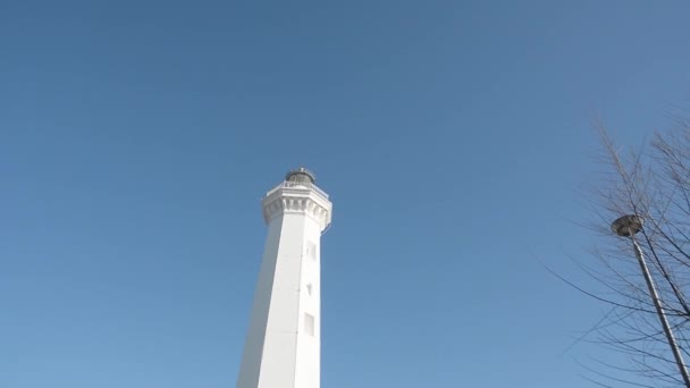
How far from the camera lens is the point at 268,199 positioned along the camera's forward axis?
31.2 metres

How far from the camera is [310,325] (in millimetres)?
25219

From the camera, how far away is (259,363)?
22609 mm

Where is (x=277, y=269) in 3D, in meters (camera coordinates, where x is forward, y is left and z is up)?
(26.53, 3.77, -4.22)

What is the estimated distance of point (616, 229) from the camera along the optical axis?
6910 millimetres

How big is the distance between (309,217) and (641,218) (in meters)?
24.5

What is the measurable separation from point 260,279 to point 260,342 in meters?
4.27

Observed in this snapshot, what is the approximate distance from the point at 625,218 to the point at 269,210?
2591cm

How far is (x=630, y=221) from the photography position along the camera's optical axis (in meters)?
6.65

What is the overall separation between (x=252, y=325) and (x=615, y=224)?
2103cm

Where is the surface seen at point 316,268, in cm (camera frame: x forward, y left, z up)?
(2817, 172, -441)

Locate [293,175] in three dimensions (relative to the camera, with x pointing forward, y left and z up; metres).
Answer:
(34.31, 3.73, 1.35)

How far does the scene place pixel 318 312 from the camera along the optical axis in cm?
2633

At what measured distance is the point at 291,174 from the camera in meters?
34.5

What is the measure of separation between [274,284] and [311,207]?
643cm

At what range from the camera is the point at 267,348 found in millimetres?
23047

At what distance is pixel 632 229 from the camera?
6656 mm
